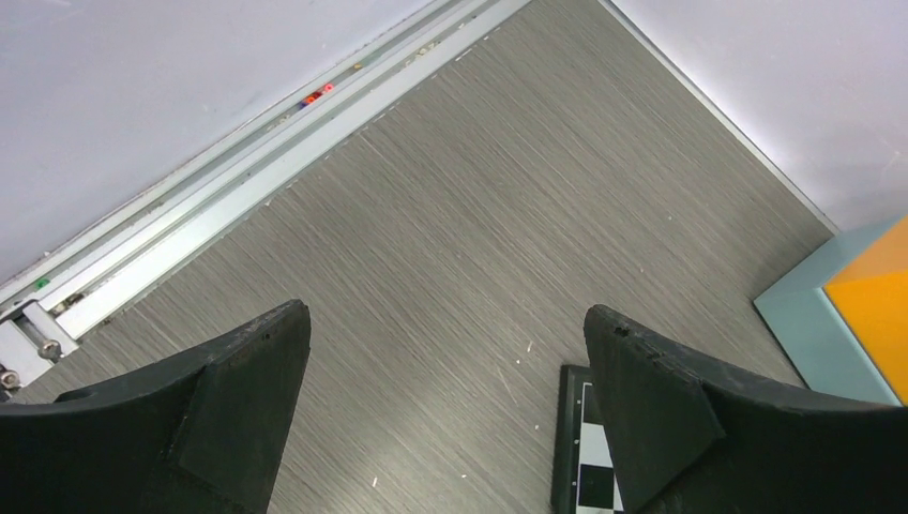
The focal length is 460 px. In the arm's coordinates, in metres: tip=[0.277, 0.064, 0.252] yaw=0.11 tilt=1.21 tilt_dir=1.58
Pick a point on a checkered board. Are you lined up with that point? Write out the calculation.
Checkered board: at (585, 484)
Going straight down, the gripper lands at: (365, 374)
Gap right in the image ≈ 0.177 m
Gap up in the image ≈ -0.082 m
Image right, in the arm's axes = (cos(yaw), sin(yaw)) = (cos(0.11), sin(0.11)) = (0.994, 0.110)
Image up, in the arm's axes = (-sin(yaw), cos(yaw)) = (-0.110, 0.994)
Move = gap right × image right + gap up × image up = 0.177 × (0.994, 0.110) + (-0.082) × (-0.110, 0.994) = (0.185, -0.062) m
Goal = tip + move = (0.277, 0.064) + (0.185, -0.062) = (0.462, 0.002) m
Length of the move = √(0.185² + (-0.062)²) = 0.195 m
Lined up (within 0.02 m)? 0.195 ≥ 0.02, so no
